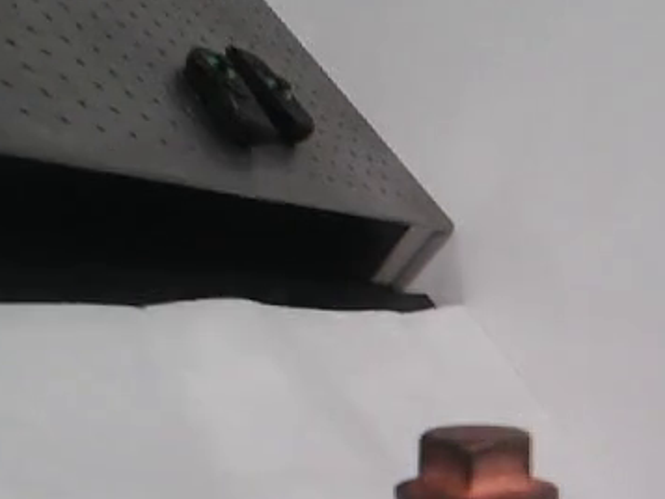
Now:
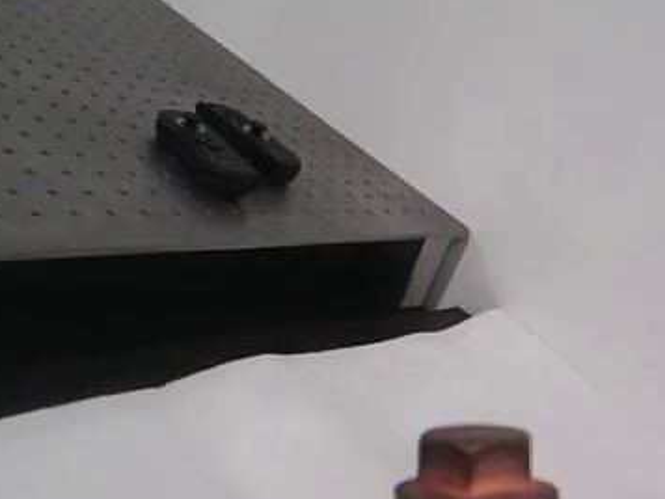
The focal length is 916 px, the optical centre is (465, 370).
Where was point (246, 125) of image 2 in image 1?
[271, 79]
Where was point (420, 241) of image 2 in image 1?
[405, 226]
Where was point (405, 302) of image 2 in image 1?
[375, 278]
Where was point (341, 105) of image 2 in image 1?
[360, 79]
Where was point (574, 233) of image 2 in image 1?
[551, 254]
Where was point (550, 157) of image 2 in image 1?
[545, 178]
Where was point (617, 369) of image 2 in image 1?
[560, 388]
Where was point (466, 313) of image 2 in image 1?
[432, 303]
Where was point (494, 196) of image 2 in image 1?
[485, 201]
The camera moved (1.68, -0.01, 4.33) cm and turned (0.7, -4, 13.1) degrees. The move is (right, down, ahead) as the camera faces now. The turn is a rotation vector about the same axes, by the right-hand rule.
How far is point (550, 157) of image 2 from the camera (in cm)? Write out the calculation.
In image 1: (545, 178)
Lens distortion: small
Corrected for the turn = (545, 178) rotated by (-0.7, 4, -13.1) degrees = (564, 168)
Parallax in x = 564 − 550 = 14 px
Pixels from centre = 564 − 465 = 99 px
Depth = (focal length × move right − pixels from centre × move ahead) / parallax = (916 × 1.68 − 99 × 4.33) / 14 = (1538.88 − 428.67) / 14 = 1110.21 / 14 = 79.3 cm
